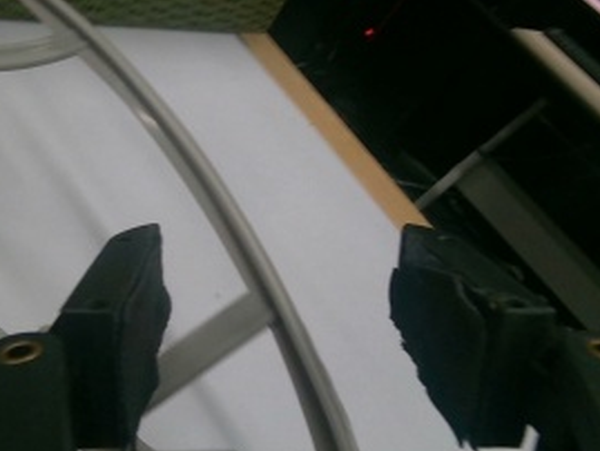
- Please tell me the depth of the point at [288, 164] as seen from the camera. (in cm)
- 43.4 cm.
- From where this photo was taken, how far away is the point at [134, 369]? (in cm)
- 7.2 cm.
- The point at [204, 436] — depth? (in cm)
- 24.0 cm.
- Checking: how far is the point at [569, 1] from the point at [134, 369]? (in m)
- 1.650 m.
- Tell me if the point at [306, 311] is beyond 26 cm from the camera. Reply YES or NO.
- YES.
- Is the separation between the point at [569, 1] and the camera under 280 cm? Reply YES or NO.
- YES.
